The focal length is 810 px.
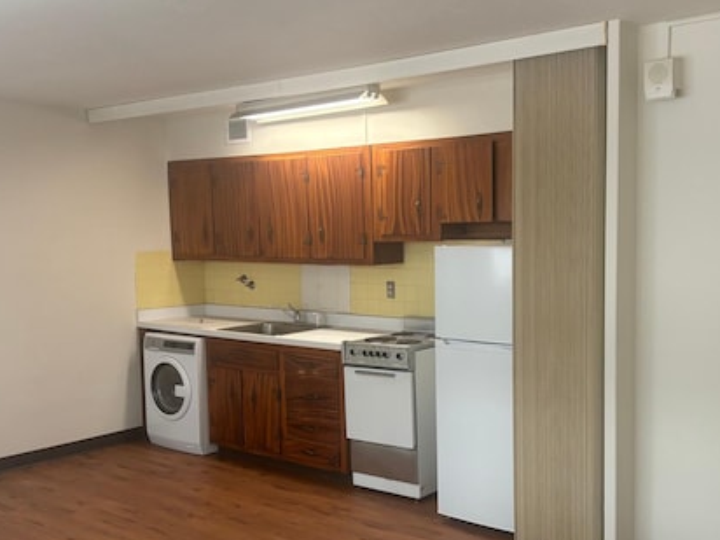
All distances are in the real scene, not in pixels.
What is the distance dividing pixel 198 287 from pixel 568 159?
155 inches

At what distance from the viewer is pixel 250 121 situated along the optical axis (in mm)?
5488

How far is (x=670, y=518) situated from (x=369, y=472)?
1916 millimetres

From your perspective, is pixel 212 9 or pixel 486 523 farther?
pixel 486 523

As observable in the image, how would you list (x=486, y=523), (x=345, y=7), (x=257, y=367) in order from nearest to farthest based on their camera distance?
(x=345, y=7), (x=486, y=523), (x=257, y=367)

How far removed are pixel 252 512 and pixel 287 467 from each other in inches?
33.6

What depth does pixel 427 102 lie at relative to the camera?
16.1 ft

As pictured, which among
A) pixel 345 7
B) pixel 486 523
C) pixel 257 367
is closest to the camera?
pixel 345 7

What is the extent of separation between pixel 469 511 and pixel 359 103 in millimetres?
2326

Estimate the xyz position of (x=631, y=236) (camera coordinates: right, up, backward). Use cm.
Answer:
(119, 15, -350)

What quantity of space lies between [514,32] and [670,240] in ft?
3.74

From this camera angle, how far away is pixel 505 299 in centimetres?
395

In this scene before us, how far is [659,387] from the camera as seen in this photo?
3481 millimetres

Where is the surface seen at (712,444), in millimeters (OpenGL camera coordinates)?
(1494, -741, -3336)

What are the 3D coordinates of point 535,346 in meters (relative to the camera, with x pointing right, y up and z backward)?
(0.82, -0.36, -3.73)

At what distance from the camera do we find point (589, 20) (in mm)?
3387

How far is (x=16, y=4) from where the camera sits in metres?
3.19

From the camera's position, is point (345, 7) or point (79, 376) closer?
point (345, 7)

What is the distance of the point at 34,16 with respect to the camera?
3369 millimetres

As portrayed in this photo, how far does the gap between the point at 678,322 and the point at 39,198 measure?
4.31 m

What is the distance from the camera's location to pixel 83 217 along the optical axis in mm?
5979

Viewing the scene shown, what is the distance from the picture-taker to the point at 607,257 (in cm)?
346

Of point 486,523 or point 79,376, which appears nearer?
point 486,523
